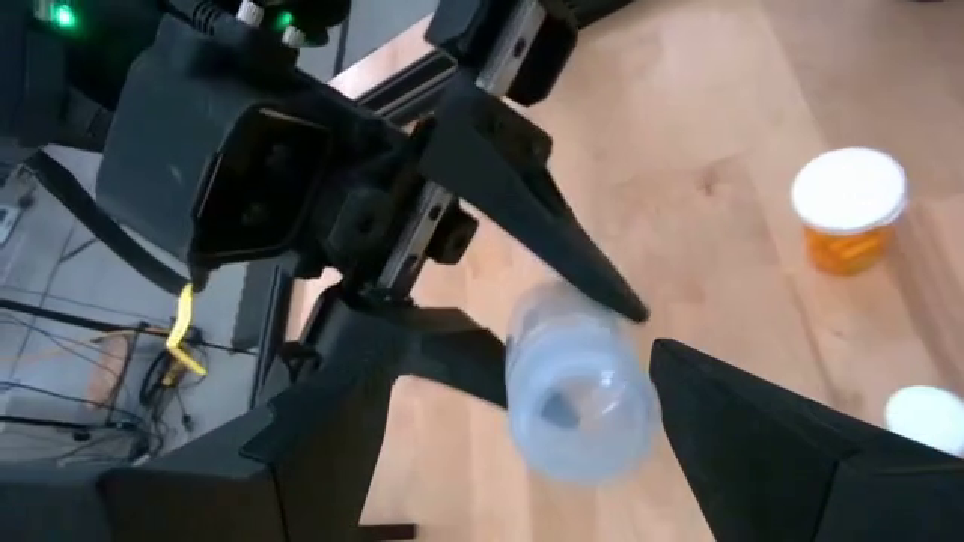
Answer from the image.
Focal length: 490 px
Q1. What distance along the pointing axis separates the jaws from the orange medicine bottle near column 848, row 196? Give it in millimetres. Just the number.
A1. 132

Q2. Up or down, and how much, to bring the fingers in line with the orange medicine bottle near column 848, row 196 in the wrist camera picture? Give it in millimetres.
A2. up 13

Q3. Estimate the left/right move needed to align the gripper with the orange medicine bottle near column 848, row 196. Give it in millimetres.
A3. right 162

